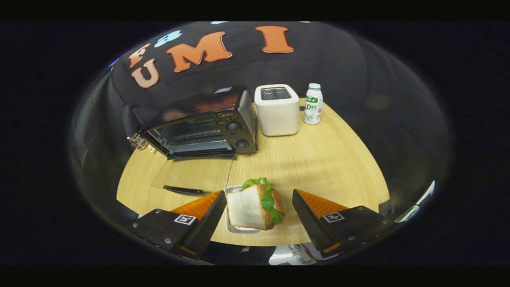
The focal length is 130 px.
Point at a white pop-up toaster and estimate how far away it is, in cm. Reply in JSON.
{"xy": [277, 109], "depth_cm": 33.5}
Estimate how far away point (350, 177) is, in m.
0.284
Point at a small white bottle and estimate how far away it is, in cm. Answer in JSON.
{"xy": [313, 103], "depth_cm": 37.2}
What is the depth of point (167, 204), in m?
0.318
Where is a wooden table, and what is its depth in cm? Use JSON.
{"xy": [318, 160], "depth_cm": 34.0}
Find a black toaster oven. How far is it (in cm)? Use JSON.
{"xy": [207, 123], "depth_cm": 50.0}
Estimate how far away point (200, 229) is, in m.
0.067
